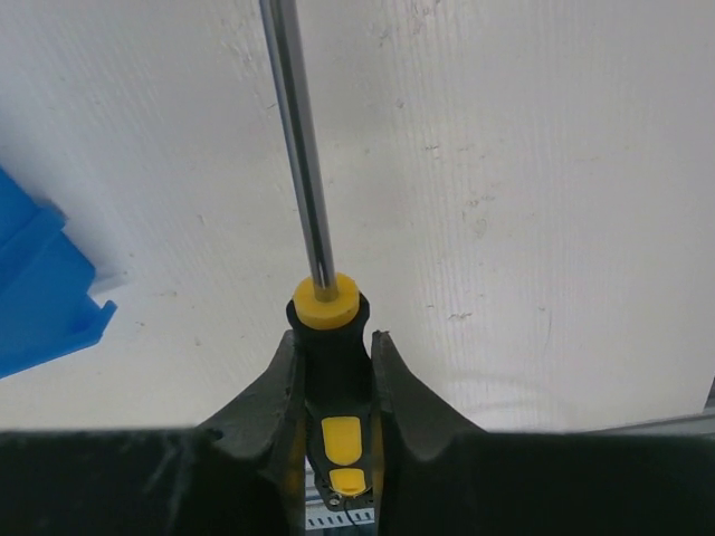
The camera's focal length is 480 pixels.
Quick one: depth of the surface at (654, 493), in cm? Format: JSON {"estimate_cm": 3.2}
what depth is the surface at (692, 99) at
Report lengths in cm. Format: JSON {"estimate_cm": 26.6}
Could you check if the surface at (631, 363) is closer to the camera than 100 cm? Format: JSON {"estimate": true}
